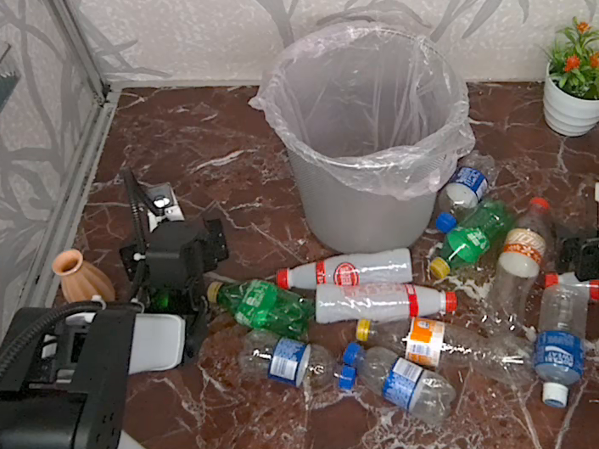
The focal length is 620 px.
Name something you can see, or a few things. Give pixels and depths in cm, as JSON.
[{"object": "white bottle red cap", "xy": [394, 266], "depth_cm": 91.7}, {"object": "clear bottle red cap", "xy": [523, 254], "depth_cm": 93.0}, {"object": "grey mesh waste bin", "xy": [344, 216], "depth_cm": 90.4}, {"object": "potted plant white pot", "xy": [567, 115], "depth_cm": 109.4}]
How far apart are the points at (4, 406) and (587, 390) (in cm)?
71.4
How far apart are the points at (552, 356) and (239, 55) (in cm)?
77.9
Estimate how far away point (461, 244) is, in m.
0.94
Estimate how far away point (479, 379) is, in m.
0.87
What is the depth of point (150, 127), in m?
1.17
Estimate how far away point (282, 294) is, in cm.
92.5
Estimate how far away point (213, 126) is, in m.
1.17
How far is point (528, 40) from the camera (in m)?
1.20
